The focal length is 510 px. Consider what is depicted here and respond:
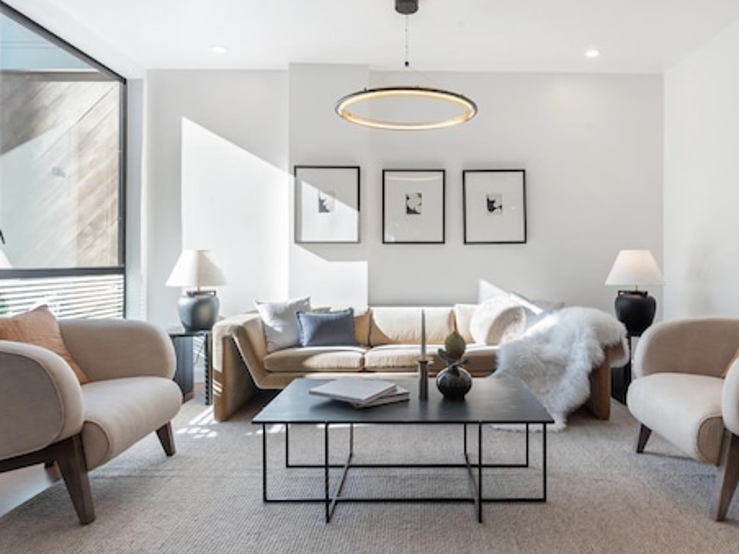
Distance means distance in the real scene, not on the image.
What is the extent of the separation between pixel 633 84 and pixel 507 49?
1.32 meters

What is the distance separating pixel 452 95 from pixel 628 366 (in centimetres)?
239

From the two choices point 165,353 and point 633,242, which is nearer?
point 165,353

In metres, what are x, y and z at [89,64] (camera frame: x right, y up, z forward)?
(-2.14, 1.65, 4.10)

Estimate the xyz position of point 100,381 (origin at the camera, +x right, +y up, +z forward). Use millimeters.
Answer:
(-1338, -522, 2737)

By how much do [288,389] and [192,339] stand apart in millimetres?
1929

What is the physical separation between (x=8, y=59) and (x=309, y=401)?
2886 mm

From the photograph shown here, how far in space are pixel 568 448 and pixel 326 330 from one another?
180cm

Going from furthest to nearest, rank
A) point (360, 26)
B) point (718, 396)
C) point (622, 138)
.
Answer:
1. point (622, 138)
2. point (360, 26)
3. point (718, 396)

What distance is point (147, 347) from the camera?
9.19 ft

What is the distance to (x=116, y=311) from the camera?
4500 millimetres

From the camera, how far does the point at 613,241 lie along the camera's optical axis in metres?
4.23

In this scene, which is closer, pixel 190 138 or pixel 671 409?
pixel 671 409

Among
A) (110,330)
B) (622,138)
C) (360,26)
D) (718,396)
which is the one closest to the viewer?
(718,396)

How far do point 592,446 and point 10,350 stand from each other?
2.73 m

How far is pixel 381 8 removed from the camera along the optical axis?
3.19 m

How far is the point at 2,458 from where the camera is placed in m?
2.15

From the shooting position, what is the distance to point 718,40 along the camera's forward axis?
335cm

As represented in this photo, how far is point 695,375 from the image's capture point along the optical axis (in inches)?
98.7

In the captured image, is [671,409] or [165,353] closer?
[671,409]

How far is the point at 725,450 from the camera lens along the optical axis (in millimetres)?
1902

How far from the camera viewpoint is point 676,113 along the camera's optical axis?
3963 millimetres

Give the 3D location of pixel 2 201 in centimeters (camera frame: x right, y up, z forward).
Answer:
(-220, 46, 331)
